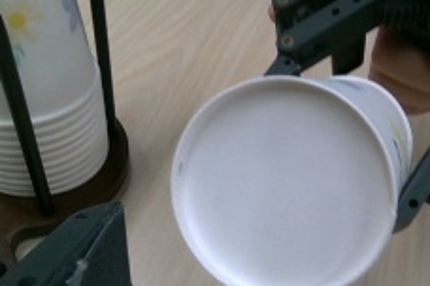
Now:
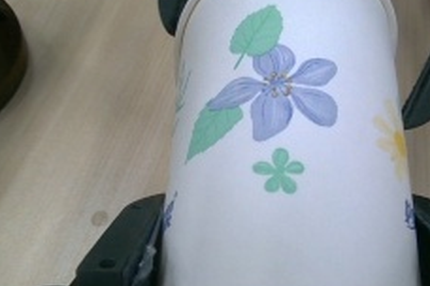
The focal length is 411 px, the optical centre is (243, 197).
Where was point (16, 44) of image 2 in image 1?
[124, 154]
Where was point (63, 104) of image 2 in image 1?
[152, 204]
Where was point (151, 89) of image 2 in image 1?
hidden
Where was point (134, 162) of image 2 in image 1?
hidden
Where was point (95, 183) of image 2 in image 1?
[173, 272]
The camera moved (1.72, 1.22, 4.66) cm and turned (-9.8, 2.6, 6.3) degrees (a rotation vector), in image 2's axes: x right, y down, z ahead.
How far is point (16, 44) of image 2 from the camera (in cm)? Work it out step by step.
Same point in image 1: (124, 154)
Lens distortion: small
Without the rotation = (124, 154) rotated by (9.8, -2.6, -6.3) degrees = (91, 95)
Disparity in x = 91 - 16 = 75 px
Pixels from centre = 91 - 243 = -152 px
Depth = (focal length * move right - pixels from centre * move ahead) / disparity = (411 * 1.72 - (-152) * 4.66) / 75 = (706.92 - (-708.32)) / 75 = 1415.24 / 75 = 18.9 cm
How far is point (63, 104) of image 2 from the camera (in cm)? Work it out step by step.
Same point in image 1: (152, 204)
Lens distortion: small
Without the rotation = (152, 204) rotated by (9.8, -2.6, -6.3) degrees = (129, 144)
Disparity in x = 129 - 63 = 66 px
Pixels from centre = 129 - 243 = -114 px
Depth = (focal length * move right - pixels from centre * move ahead) / disparity = (411 * 1.72 - (-114) * 4.66) / 66 = (706.92 - (-531.24)) / 66 = 1238.16 / 66 = 18.8 cm
